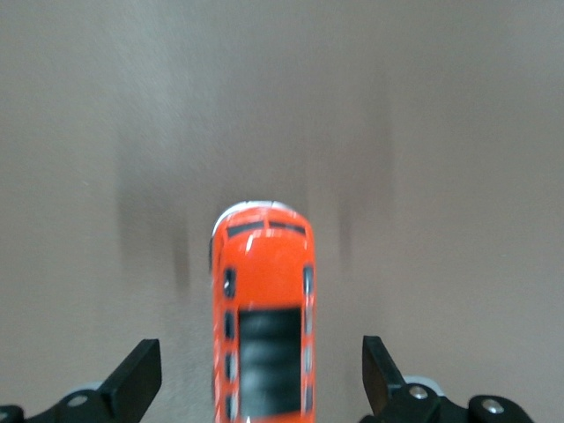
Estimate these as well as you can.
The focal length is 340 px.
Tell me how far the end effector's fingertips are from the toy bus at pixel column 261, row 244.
~5.1 cm.
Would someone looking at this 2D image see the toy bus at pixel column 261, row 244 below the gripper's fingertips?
No.
